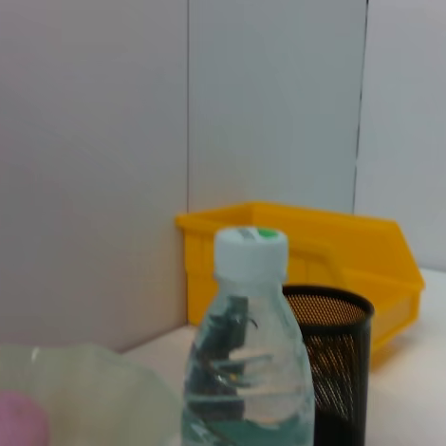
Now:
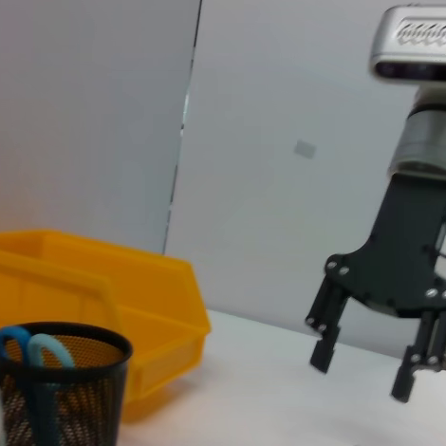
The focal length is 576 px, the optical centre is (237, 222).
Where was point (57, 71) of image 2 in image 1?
[251, 53]
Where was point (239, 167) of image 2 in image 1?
[427, 118]
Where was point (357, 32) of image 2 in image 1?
out of view
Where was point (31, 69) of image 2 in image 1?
[231, 56]
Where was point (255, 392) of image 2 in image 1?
out of view
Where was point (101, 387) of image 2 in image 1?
[355, 342]
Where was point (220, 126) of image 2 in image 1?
[403, 79]
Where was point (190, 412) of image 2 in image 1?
[415, 364]
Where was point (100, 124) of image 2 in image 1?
[289, 97]
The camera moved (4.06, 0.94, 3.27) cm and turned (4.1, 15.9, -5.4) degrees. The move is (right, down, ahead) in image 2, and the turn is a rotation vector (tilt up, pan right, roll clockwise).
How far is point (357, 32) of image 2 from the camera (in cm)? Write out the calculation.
Same point in image 1: out of view, so can't triangulate
Depth by eye ≈ 81.6 cm
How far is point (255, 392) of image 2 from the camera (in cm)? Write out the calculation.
Same point in image 1: out of view, so can't triangulate
Depth by eye ≈ 59.0 cm
